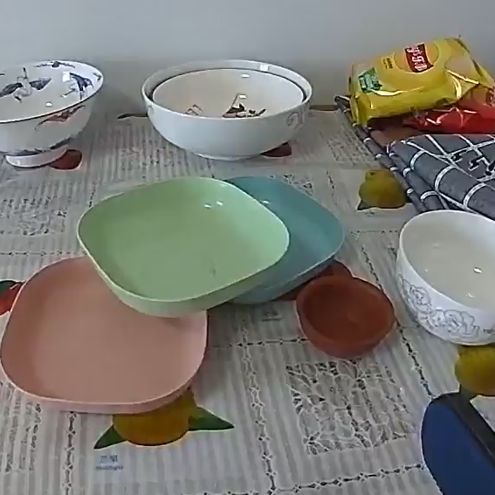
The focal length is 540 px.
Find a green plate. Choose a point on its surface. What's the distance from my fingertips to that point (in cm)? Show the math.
Where the fingertips would meet: pixel (197, 384), depth ~ 13.1 cm
Green plate: pixel (181, 245), depth ~ 42.8 cm
Forward = object depth - fingertip depth = 42.8 - 13.1 = 29.7 cm
Right of the fingertips ~ -1.4 cm
Down from the fingertips ~ -3.4 cm
Straight-line distance = sqrt(forward**2 + right**2 + down**2) = sqrt(29.7**2 + (-1.4)**2 + (-3.4)**2) = 29.9 cm
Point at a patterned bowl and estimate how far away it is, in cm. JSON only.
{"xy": [16, 99], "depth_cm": 65.3}
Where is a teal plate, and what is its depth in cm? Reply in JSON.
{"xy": [317, 233], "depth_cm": 46.8}
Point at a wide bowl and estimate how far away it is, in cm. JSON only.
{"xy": [467, 277], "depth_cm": 40.4}
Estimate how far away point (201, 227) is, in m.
0.440
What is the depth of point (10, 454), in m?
0.313
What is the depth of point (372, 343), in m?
0.354
